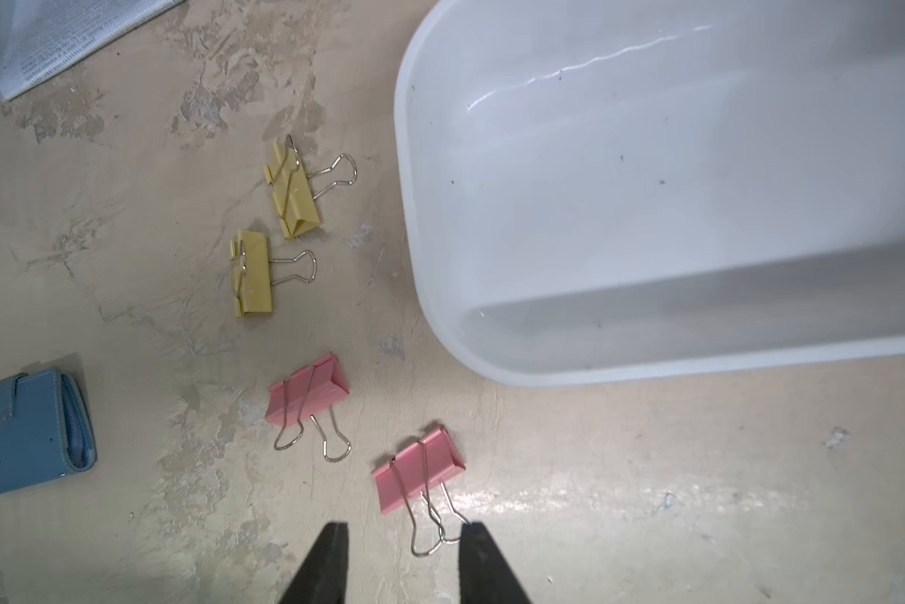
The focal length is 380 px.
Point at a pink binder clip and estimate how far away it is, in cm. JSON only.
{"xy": [418, 470], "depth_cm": 21.5}
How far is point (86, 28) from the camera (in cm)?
27.9
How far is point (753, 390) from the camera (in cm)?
18.8
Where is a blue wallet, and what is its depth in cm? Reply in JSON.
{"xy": [28, 431], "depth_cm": 27.7}
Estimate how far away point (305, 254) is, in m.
0.246
